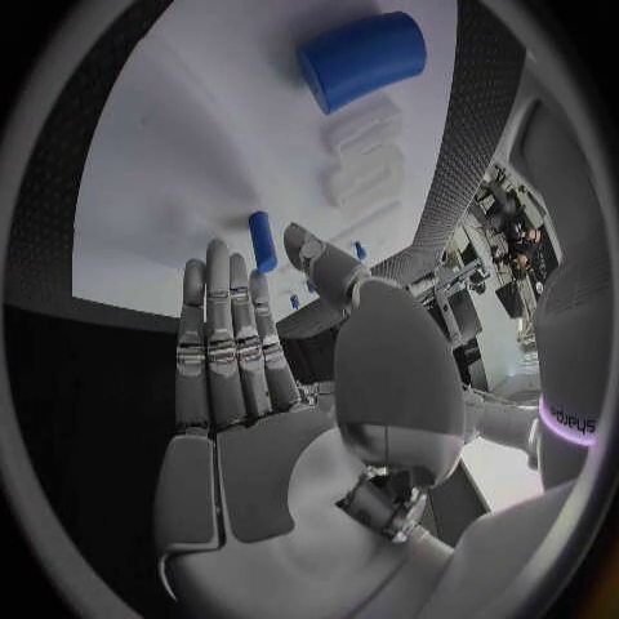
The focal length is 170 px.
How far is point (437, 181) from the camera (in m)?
0.170
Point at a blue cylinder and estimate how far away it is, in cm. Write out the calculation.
Pixel: (263, 244)
Edges: (257, 211), (268, 271)
Span in pixels = sqrt((268 - 257)^2 + (271 - 211)^2) = 61 px
Physical span: about 4.3 cm
Distance from the camera = focal length * physical span / span in pixels = 170 * 4.3 / 61 = 12.0 cm
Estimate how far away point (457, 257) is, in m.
1.126
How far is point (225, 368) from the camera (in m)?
0.084
